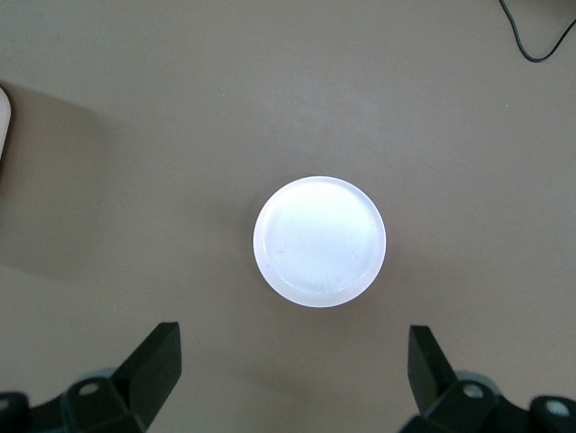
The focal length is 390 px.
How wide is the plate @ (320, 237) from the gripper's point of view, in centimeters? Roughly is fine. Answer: 19
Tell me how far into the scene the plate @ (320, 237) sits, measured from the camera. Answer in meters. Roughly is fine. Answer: 0.56
